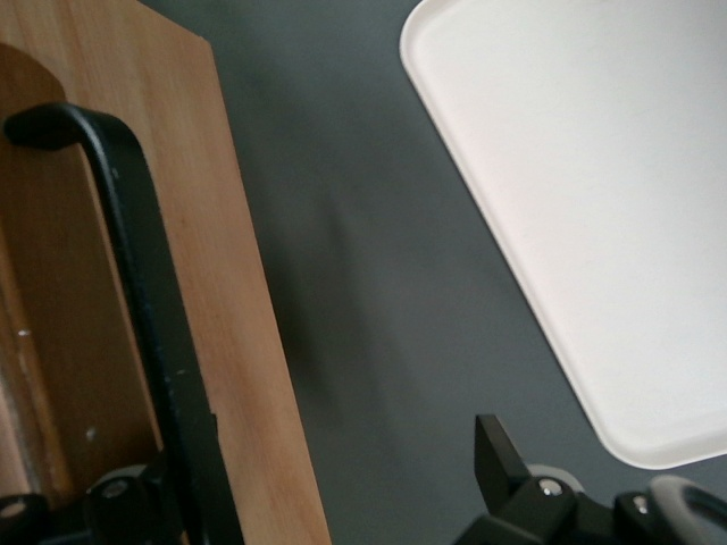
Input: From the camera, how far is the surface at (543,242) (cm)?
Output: It's 33.3 cm away.
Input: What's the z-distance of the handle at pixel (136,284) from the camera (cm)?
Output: 10.3 cm from the camera.
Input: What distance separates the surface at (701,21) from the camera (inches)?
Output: Roughly 11.3 in.
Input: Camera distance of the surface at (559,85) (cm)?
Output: 31.7 cm or so.
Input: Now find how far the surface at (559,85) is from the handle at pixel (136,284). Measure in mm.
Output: roughly 321 mm
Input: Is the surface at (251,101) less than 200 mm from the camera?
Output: no
